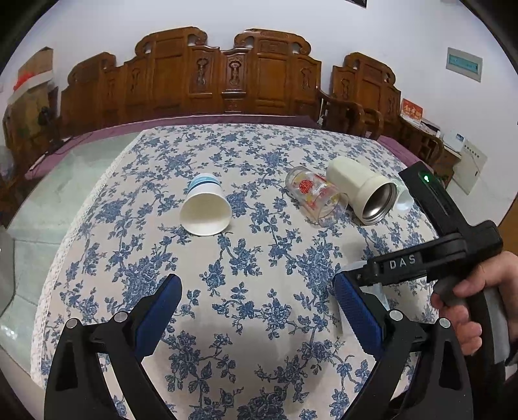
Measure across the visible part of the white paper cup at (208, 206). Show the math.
Actual size ≈ 6.6 cm
Endpoints: (185, 199), (232, 214)
Apparent size = √((232 - 185)² + (214 - 199)²) = 49 px
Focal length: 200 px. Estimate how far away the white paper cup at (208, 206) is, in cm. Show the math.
Depth = focal length × actual size / apparent size = 200 × 6.6 / 49 = 26.9 cm
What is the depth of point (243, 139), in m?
0.553
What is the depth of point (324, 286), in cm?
23.6
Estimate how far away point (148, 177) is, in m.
0.374
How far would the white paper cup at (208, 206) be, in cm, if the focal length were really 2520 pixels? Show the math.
Depth = focal length × actual size / apparent size = 2520 × 6.6 / 49 = 339.4 cm
